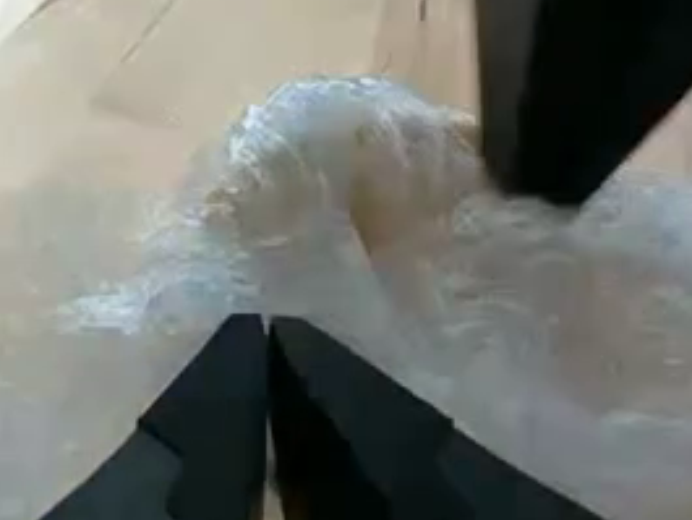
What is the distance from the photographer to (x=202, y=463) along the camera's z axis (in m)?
0.067

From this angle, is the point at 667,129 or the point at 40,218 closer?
the point at 40,218

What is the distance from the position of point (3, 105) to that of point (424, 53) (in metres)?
0.172

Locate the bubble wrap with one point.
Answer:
(267,262)

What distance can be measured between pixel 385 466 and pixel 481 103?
59 millimetres

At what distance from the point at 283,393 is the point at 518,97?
4.4cm

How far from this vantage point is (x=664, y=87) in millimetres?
104

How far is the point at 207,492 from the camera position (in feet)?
0.207

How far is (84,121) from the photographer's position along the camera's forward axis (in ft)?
0.941

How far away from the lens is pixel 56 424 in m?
0.207

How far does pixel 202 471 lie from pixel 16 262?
193 millimetres

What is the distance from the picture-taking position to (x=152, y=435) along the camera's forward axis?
72 mm

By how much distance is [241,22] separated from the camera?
348mm

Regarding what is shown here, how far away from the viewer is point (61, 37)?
0.317 metres

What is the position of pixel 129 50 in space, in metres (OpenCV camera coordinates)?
(-0.085, -0.082, 0.320)

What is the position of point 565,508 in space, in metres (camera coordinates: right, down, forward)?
(0.015, 0.018, 0.066)
